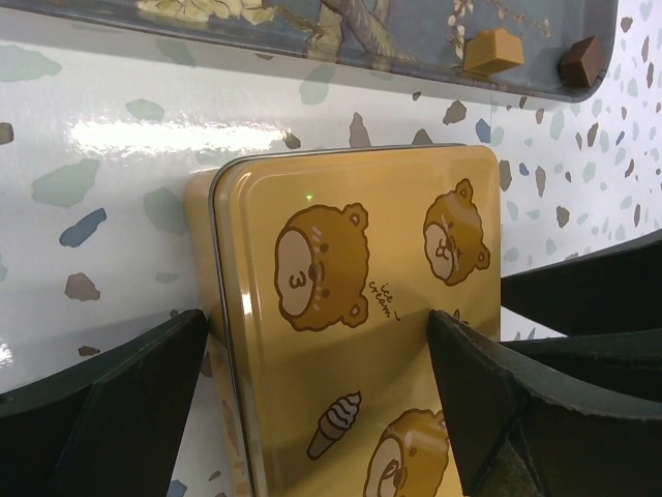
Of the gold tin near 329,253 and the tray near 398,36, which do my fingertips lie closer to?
The gold tin.

